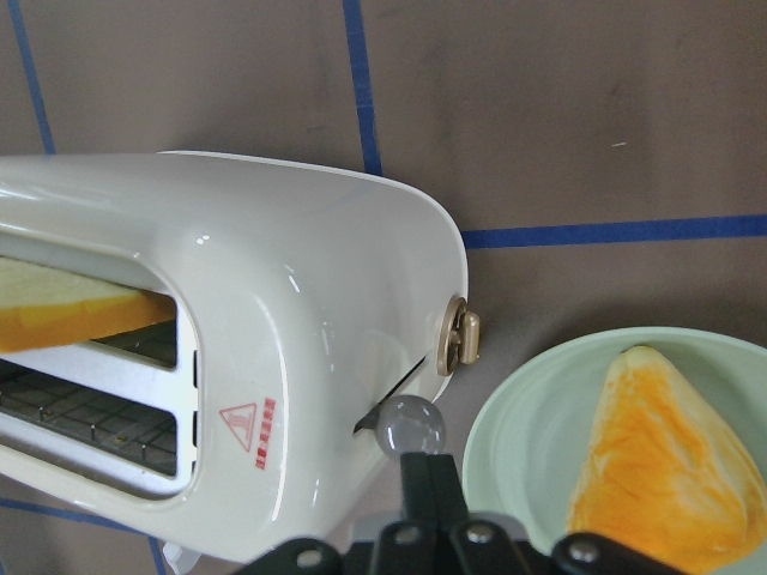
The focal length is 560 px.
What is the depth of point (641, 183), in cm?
26.3
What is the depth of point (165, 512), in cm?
19.5
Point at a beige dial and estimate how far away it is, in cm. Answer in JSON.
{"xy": [458, 337], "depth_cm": 26.3}
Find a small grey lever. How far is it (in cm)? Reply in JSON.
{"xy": [411, 425], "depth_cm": 17.3}
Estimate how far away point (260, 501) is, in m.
0.18
